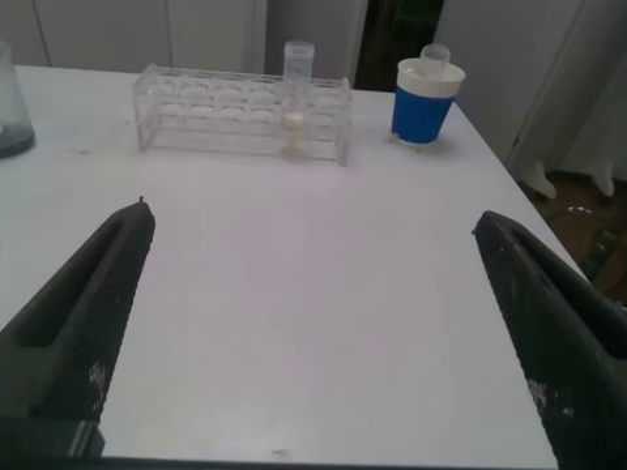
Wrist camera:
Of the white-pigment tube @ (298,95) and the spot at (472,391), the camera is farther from the white-pigment tube @ (298,95).
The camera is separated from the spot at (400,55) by 110.7 in.
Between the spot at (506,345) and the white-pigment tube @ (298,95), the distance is 12.5 in.
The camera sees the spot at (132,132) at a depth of 19.8 in.
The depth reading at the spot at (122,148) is 18.6 in.
